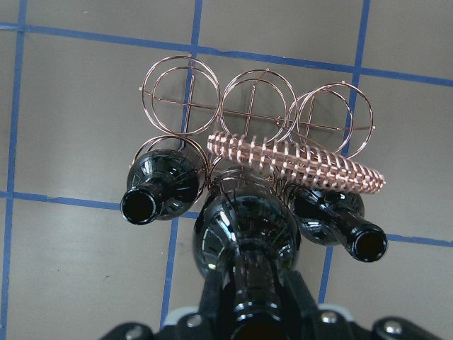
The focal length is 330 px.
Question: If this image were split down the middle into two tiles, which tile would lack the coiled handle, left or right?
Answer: Left.

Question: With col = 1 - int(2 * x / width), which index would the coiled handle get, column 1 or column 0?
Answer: Column 0.

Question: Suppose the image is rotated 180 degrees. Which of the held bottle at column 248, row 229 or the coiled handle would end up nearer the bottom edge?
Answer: The coiled handle.

